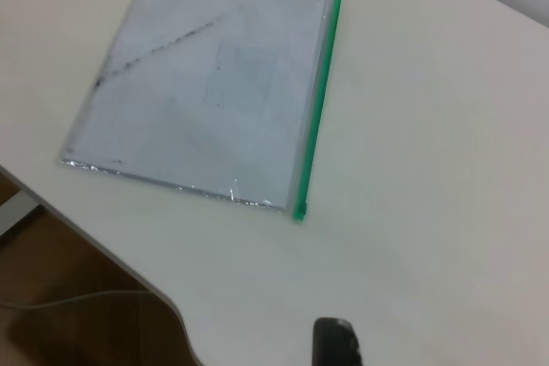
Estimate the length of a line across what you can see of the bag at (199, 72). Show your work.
Physical span ≈ 23.5 cm
Edge pixels: (109, 50), (323, 102)
Span in the image = √((323 - 109)² + (102 - 50)²) = 220 px
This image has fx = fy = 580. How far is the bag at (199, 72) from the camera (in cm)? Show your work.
Distance from the camera = focal length · physical span / span in the image = 580 · 23.5 / 220 = 62.0 cm
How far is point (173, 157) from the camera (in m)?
0.563
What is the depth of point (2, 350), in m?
1.224
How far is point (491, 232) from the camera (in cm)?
55.1
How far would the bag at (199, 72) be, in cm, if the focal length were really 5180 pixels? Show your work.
Distance from the camera = focal length · physical span / span in the image = 5180 · 23.5 / 220 = 553.3 cm
